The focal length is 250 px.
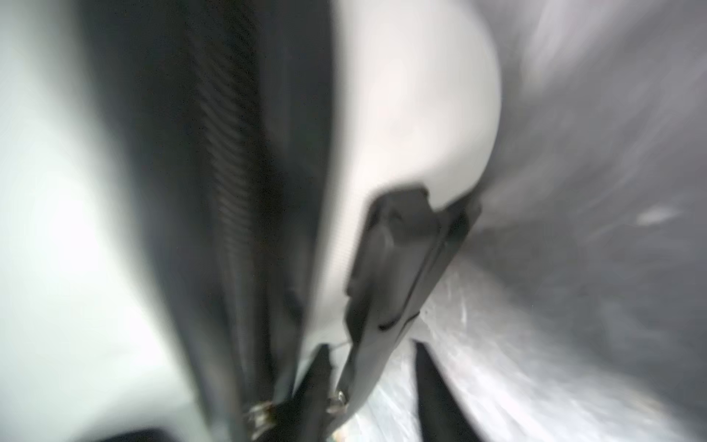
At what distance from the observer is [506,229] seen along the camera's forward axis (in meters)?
0.116

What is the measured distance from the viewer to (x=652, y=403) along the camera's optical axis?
0.260 ft

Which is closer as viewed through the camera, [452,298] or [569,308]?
[569,308]

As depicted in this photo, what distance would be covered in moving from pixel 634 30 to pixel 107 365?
16.1 centimetres

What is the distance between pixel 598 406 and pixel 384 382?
6.83 inches

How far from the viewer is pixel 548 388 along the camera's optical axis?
10.6 centimetres

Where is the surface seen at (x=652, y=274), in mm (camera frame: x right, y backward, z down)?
(88, -76, 18)

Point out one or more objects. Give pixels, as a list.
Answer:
- black zipper band [229,160]

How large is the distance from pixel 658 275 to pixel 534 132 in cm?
5.9

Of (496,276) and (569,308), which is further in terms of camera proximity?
(496,276)

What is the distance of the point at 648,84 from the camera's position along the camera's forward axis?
0.239 feet

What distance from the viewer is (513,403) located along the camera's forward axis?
121 millimetres

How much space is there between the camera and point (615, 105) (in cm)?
8.0

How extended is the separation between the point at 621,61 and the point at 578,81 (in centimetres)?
1.1

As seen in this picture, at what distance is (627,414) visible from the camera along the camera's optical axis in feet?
0.279

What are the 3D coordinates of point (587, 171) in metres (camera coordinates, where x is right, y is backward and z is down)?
(0.077, -0.088, -0.014)

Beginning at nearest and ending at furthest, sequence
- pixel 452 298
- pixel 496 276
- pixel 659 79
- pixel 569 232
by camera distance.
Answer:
pixel 659 79
pixel 569 232
pixel 496 276
pixel 452 298

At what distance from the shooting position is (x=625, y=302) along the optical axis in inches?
3.25
